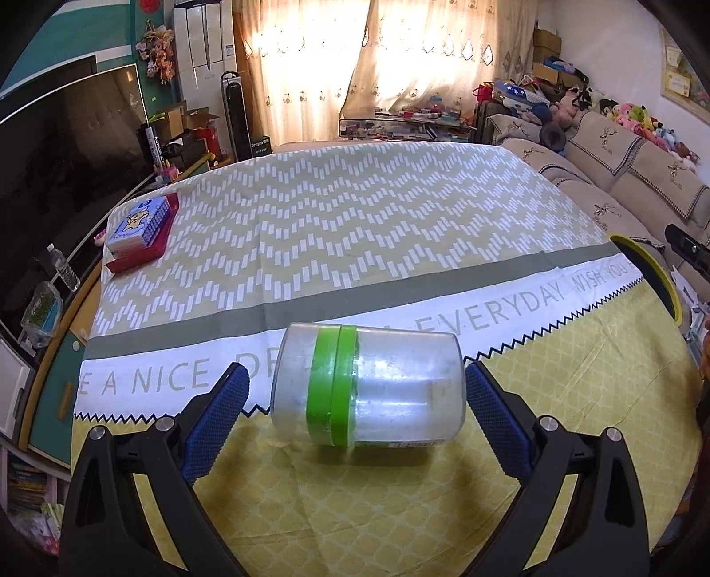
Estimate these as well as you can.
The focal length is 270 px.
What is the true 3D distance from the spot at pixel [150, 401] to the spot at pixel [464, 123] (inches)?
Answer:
110.9 inches
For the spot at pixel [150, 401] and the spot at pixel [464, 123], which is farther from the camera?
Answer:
the spot at pixel [464, 123]
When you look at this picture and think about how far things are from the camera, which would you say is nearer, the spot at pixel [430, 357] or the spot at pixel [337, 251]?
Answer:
the spot at pixel [430, 357]
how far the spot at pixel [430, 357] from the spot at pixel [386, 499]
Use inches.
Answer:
2.8 inches
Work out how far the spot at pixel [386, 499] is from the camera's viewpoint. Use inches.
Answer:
3.8 inches
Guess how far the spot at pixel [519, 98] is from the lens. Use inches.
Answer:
58.8 inches
